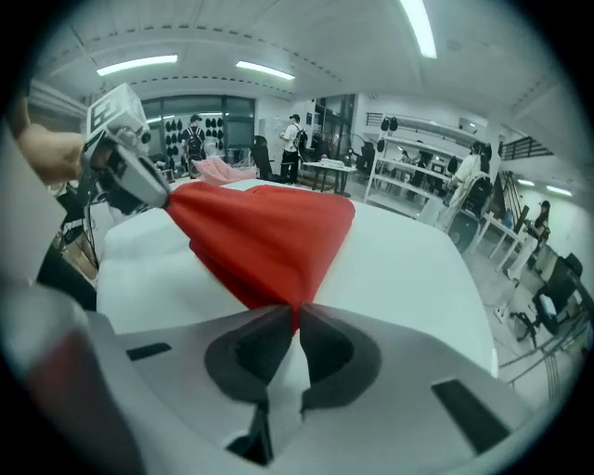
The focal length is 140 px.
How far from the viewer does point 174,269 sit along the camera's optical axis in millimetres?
154

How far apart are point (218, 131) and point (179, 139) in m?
1.099

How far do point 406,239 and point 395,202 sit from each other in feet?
10.366

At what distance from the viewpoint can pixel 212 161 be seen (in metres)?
1.682

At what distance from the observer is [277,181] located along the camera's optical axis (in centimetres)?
216.0

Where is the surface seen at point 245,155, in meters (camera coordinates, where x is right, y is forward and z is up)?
(-1.610, 4.023, 2.552)

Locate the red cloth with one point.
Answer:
(264,237)

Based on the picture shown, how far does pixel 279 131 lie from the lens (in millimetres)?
3571

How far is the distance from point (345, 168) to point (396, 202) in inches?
68.95

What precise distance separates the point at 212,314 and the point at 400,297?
21.7cm

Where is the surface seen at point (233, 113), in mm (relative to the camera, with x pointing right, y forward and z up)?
(-1804, 3115, 3518)

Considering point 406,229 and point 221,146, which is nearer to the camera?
point 406,229

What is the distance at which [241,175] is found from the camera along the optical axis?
6.195ft

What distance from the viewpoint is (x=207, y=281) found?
0.485 ft

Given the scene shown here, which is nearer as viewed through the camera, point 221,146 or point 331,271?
point 331,271

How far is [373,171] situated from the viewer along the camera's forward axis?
2443 millimetres

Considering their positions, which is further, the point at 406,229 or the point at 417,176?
the point at 417,176

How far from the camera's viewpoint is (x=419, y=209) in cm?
248.3
